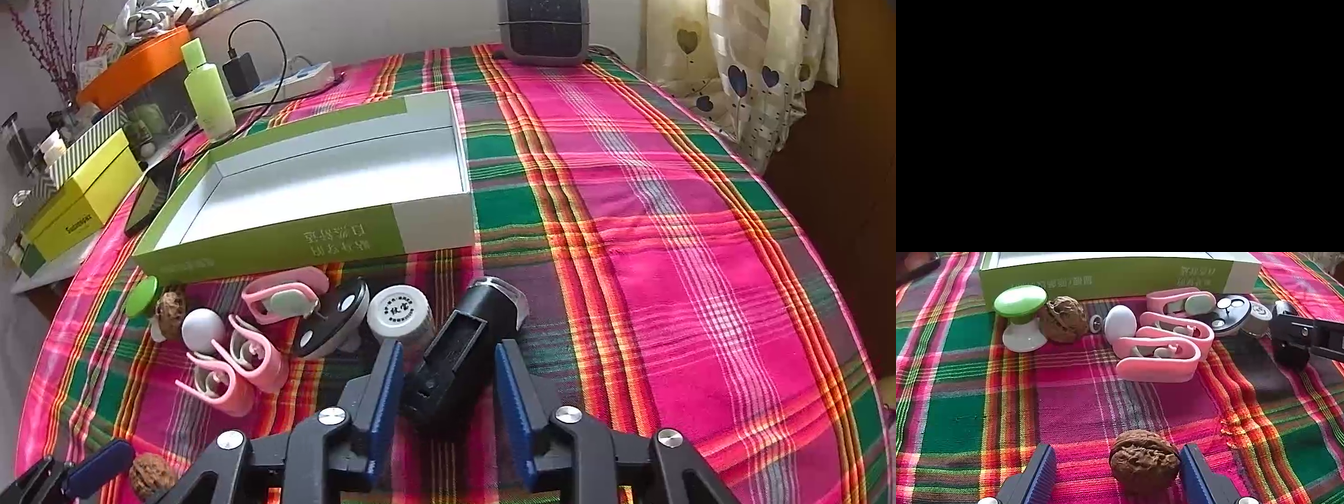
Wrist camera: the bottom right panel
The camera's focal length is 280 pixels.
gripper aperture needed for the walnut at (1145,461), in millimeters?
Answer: 28 mm
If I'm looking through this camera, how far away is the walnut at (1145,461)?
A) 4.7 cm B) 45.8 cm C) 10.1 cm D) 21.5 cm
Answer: C
